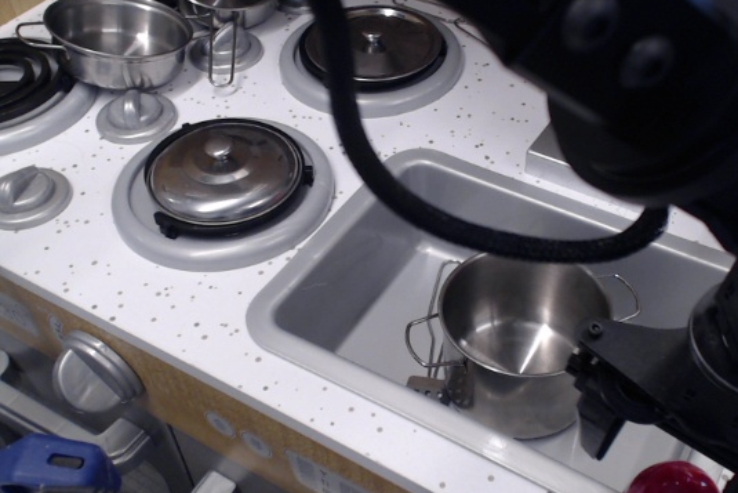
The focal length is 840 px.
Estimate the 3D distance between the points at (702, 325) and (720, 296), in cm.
1.0
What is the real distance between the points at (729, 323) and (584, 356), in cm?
7.4
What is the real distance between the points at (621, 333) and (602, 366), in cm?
1.4
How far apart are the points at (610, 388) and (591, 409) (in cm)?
1.2
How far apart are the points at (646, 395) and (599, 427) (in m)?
0.022
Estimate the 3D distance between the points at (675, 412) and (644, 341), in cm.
2.7
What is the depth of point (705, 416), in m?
0.273
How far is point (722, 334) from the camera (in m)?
0.247
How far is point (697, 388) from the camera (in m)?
0.265
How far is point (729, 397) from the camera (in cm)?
25.8
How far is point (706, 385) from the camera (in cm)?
26.1
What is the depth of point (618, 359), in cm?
29.2
